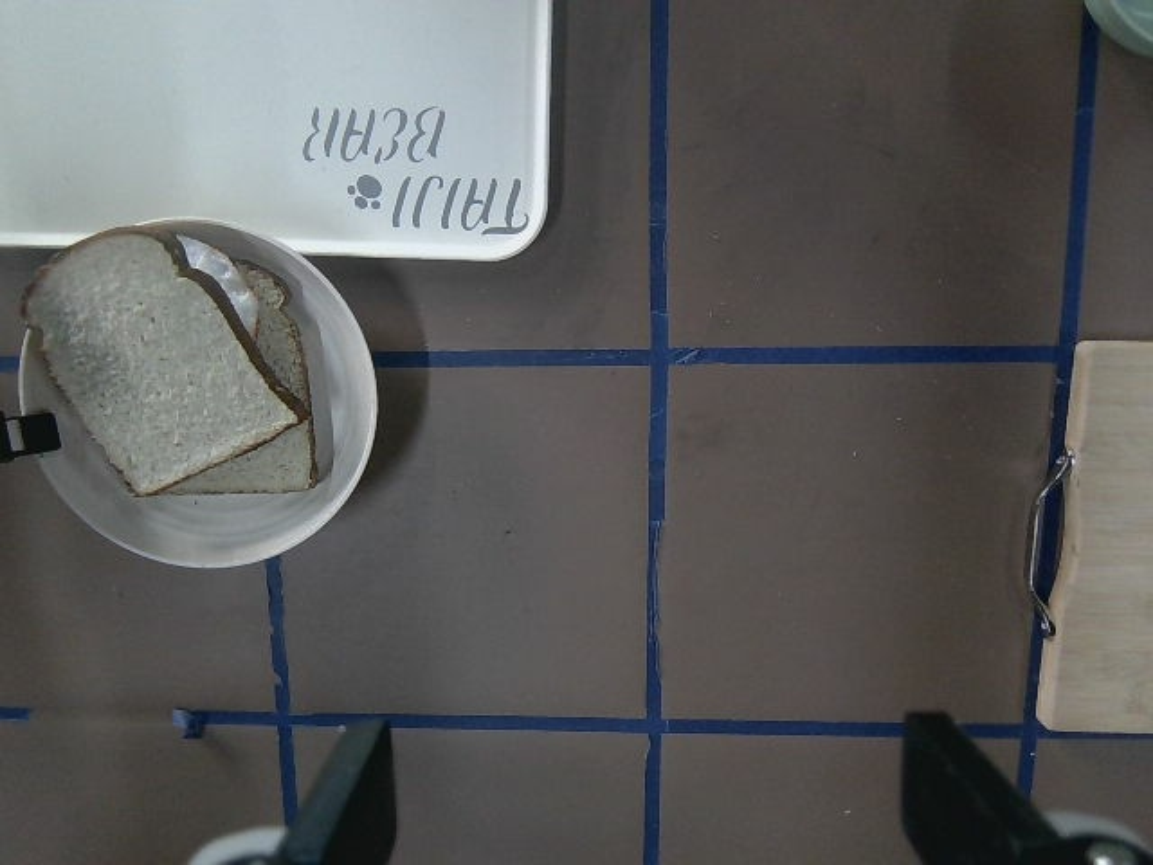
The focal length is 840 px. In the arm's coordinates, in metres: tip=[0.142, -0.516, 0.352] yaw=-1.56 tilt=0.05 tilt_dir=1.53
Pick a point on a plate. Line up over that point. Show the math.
Plate: at (177, 530)
Spot straight below the gripper: (631, 463)
Offset right in the image ≈ -0.276 m
Offset up in the image ≈ -0.035 m
Image right, in the arm's axes = (cos(yaw), sin(yaw)) = (cos(-1.56), sin(-1.56)) = (0.011, -1.000)
Image up, in the arm's axes = (-sin(yaw), cos(yaw)) = (1.000, 0.011)
Move = offset right × image right + offset up × image up = -0.276 × (0.011, -1.000) + (-0.035) × (1.000, 0.011) = (-0.038, 0.276) m
New position = tip + move = (0.142, -0.516) + (-0.038, 0.276) = (0.104, -0.240) m
Distance to move = √((-0.038)² + 0.276²) = 0.279 m
Already lined up (within 0.02 m)? 0.279 ≥ 0.02, so no
